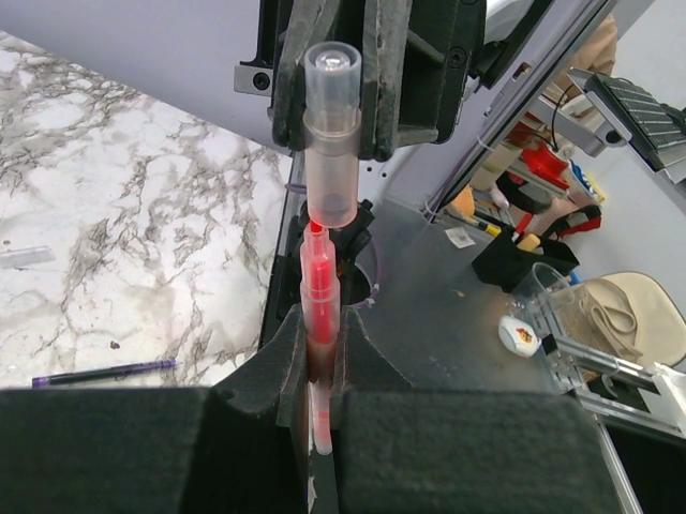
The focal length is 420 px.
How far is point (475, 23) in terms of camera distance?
129 mm

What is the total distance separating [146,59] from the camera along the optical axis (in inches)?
26.71

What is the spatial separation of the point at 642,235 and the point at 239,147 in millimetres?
2505

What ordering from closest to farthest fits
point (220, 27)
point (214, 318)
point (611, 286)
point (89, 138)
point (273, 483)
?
point (273, 483), point (214, 318), point (89, 138), point (220, 27), point (611, 286)

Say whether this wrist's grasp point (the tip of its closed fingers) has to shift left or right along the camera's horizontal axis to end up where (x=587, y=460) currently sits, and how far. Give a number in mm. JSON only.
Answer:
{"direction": "right", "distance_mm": 24}

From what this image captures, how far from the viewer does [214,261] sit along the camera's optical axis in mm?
532

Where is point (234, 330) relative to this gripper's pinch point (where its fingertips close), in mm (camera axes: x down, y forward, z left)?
(59, 332, 122)

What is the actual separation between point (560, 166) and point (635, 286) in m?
0.46

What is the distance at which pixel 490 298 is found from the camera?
0.78 m

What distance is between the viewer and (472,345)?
0.67 meters

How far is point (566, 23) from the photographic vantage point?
61.4 centimetres

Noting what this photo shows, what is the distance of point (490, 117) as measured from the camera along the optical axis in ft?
2.40

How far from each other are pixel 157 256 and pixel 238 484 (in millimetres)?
492

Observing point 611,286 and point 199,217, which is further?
point 611,286

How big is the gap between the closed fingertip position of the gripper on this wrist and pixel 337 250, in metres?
0.35

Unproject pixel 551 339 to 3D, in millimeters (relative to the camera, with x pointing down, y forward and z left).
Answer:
(141, 755, -371)

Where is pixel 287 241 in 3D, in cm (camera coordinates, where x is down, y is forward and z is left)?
(-3.0, 61.6, 8.6)

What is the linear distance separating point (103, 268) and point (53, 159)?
178mm

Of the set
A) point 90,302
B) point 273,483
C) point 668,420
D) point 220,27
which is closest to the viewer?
point 273,483

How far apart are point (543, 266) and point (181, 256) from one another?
60.3 centimetres

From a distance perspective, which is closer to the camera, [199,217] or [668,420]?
[199,217]

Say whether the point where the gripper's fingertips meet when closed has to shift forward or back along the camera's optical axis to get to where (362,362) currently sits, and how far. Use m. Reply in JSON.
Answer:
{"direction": "back", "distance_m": 0.057}

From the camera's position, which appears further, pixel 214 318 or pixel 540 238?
pixel 540 238

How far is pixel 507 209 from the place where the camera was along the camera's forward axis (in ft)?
3.63

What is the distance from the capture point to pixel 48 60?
0.63m

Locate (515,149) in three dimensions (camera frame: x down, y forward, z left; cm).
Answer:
(-27.0, 100.0, -40.3)

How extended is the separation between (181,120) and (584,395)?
0.81 m
